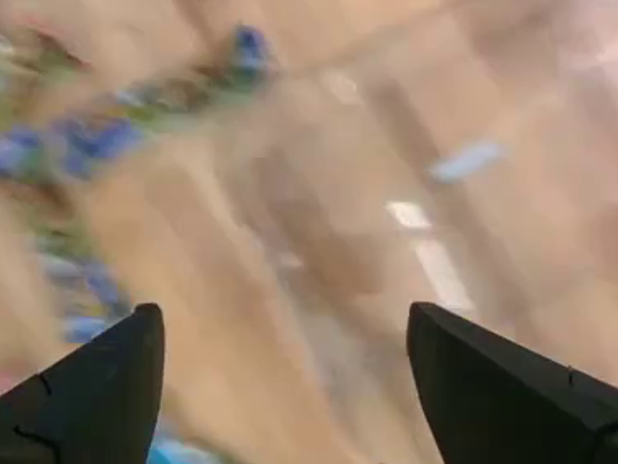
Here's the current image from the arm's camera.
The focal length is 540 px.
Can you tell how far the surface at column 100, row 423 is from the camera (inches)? Roughly 2.7 in
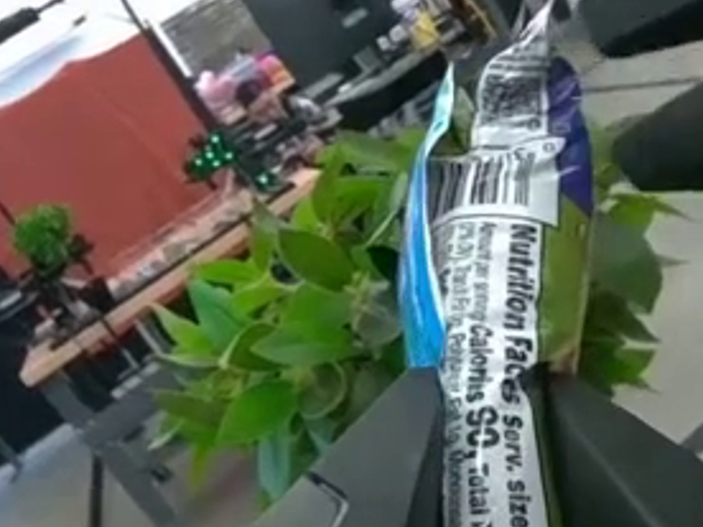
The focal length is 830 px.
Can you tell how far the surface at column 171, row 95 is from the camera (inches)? Roughly 139.4 in
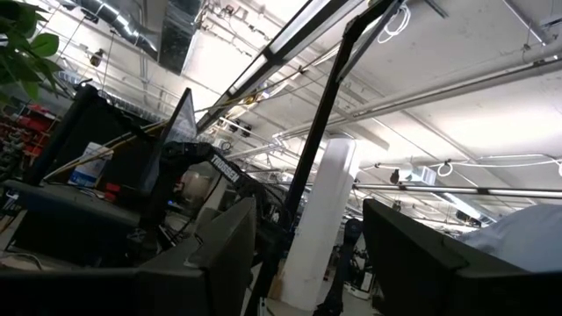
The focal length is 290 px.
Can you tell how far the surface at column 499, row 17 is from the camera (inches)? Roughly 58.4 in
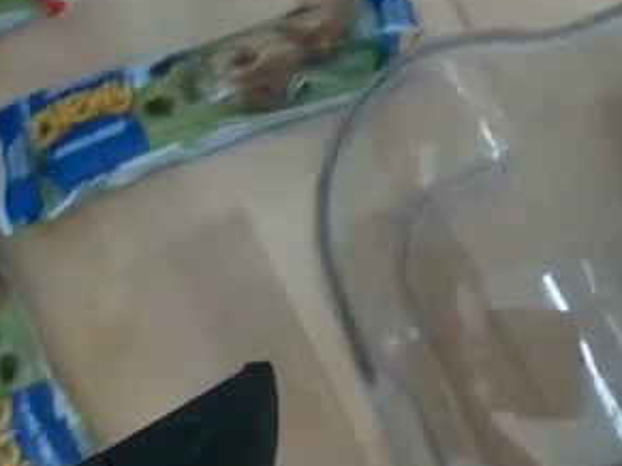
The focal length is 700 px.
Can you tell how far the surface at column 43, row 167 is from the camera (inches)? Roughly 8.5 in
